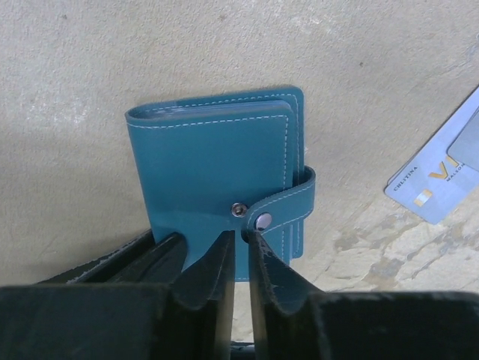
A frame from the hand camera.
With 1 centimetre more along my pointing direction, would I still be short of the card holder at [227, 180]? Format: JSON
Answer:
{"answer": true}
